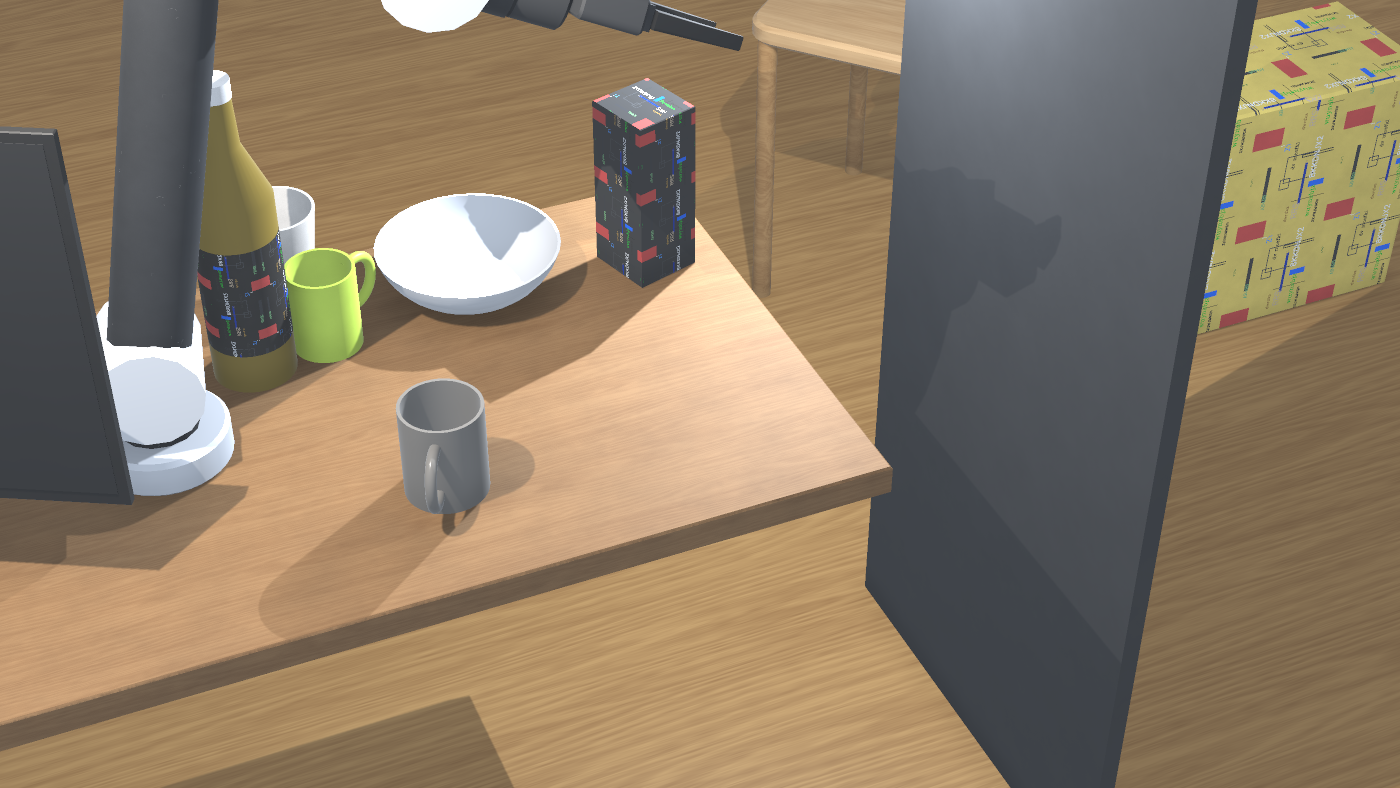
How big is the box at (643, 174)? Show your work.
Actual size ≈ 19.7 cm
Opposite edges: (643, 80), (643, 286)
Size in pixels = 286 - 80 = 206 px
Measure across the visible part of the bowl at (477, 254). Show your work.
Actual size ≈ 17.4 cm
Opposite edges: (374, 254), (557, 254)
Size in pixels = 557 - 374 = 183 px
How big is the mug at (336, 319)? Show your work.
Actual size ≈ 10.4 cm
Opposite edges: (327, 248), (342, 359)
Size in pixels = √((342 - 327)² + (359 - 248)²) = 112 px
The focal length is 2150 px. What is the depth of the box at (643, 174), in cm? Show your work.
Depth = focal length · actual size / size in pixels = 2150 · 19.7 / 206 = 205.6 cm
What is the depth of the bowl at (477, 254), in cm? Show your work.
Depth = focal length · actual size / size in pixels = 2150 · 17.4 / 183 = 204.4 cm
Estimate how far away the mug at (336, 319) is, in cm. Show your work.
Depth = focal length · actual size / size in pixels = 2150 · 10.4 / 112 = 199.6 cm
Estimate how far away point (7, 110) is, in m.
3.67
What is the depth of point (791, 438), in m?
1.89
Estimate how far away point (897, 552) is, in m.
2.62
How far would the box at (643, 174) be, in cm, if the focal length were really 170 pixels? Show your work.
Depth = focal length · actual size / size in pixels = 170 · 19.7 / 206 = 16.3 cm
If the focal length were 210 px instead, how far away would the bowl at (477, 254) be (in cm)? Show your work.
Depth = focal length · actual size / size in pixels = 210 · 17.4 / 183 = 20.0 cm
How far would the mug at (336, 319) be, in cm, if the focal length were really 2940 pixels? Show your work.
Depth = focal length · actual size / size in pixels = 2940 · 10.4 / 112 = 273.0 cm
